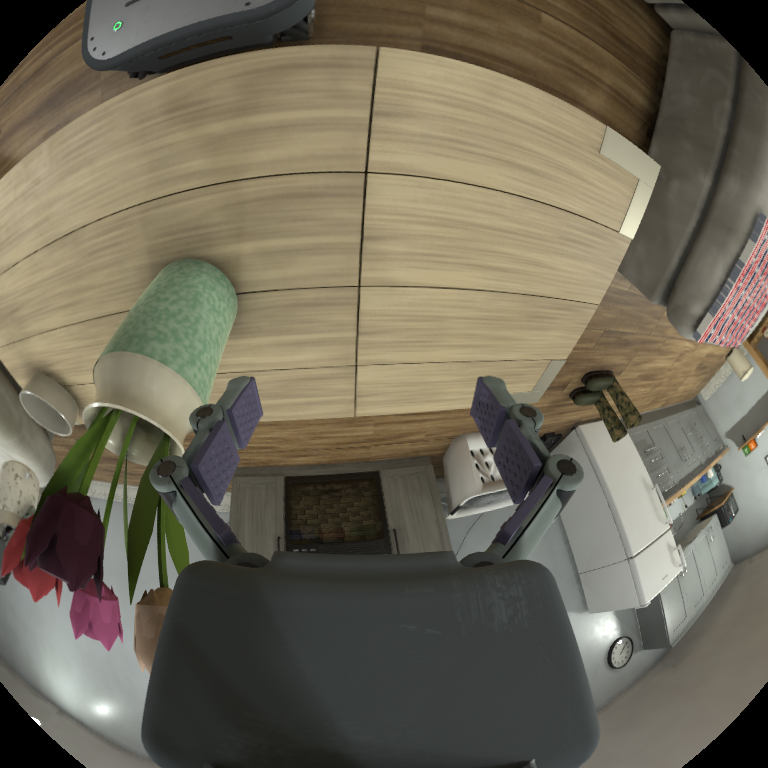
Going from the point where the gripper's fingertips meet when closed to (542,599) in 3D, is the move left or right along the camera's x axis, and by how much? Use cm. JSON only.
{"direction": "right", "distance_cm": 3.6}

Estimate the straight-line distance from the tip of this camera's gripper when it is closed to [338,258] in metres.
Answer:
0.207

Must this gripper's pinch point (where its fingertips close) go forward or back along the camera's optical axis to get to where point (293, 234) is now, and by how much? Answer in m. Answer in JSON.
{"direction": "forward", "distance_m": 0.118}

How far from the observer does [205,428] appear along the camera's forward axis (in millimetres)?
96

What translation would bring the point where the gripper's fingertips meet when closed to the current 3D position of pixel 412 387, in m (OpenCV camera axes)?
(0.055, 0.000, 0.334)

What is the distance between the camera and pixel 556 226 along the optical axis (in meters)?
0.277

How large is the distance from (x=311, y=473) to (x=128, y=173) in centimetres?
163.4

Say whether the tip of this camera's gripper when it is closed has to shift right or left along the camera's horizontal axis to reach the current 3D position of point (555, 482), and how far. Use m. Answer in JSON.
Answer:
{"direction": "right", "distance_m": 0.063}

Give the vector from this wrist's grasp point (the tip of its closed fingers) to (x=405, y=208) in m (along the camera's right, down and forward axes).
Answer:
(0.030, -0.180, 0.115)

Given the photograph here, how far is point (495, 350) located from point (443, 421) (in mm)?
1078

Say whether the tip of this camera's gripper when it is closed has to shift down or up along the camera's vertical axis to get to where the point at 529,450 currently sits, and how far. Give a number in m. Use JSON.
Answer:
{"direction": "down", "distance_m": 0.018}

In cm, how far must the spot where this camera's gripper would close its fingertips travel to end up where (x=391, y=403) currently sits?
36.1

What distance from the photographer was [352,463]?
1.679 meters

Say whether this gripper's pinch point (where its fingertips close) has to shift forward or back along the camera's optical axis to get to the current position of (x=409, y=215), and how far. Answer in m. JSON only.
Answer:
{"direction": "forward", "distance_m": 0.121}

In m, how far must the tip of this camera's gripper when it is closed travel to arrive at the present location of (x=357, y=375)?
0.295

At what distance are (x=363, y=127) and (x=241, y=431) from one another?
0.849 feet

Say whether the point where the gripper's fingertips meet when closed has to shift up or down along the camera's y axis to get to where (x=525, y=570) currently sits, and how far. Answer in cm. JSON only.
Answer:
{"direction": "down", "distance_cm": 3.0}

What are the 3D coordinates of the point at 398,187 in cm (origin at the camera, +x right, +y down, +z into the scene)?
(1.4, -18.8, 23.7)

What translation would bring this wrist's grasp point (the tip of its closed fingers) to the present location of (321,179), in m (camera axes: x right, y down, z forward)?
(-0.049, -0.194, 0.080)

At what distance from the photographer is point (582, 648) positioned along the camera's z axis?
1177 mm
